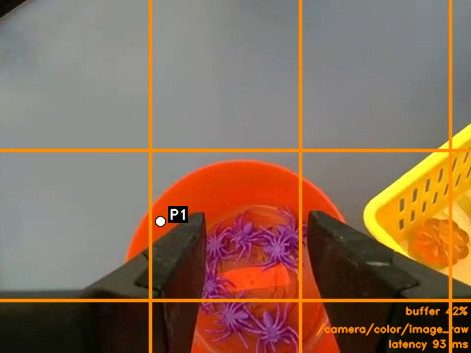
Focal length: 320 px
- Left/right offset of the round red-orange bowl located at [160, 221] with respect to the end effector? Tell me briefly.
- Looks like 4.8 cm left.
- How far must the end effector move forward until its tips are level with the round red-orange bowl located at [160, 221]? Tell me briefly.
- About 6.7 cm along the axis.
